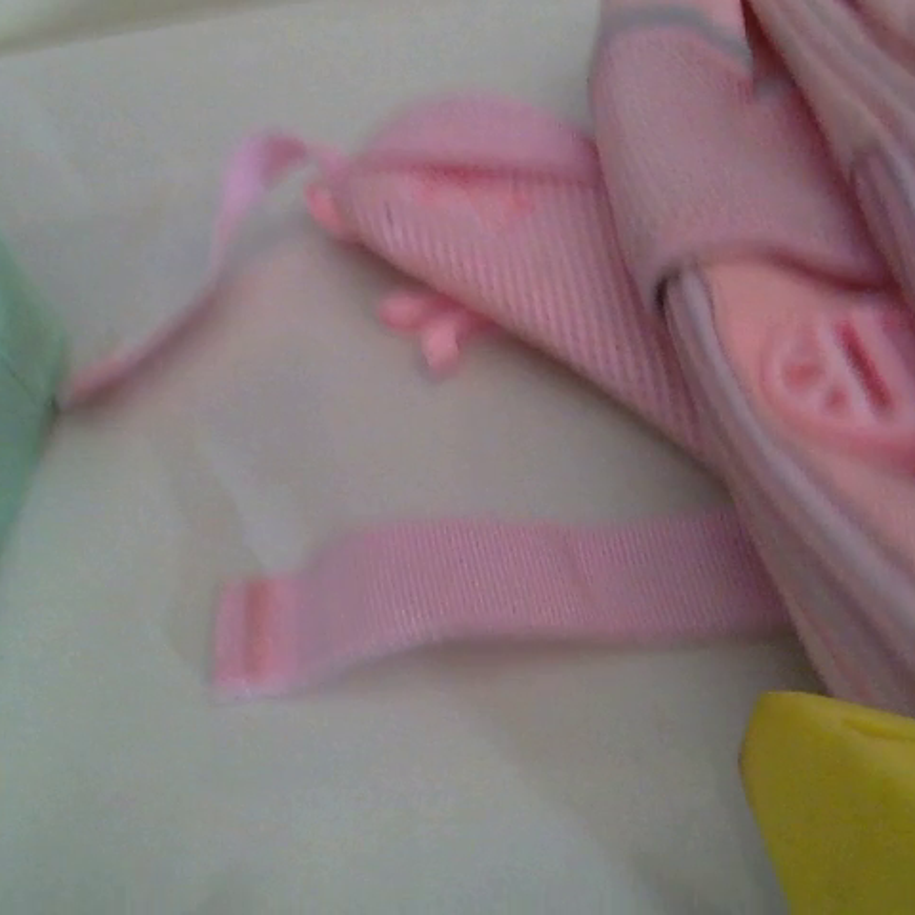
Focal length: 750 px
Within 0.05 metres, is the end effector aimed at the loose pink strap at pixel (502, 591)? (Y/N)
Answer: Y
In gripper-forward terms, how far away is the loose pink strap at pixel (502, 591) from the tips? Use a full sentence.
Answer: Projected onto the approach axis, the distance from the fingertips to the loose pink strap at pixel (502, 591) comes to 0.054 metres.
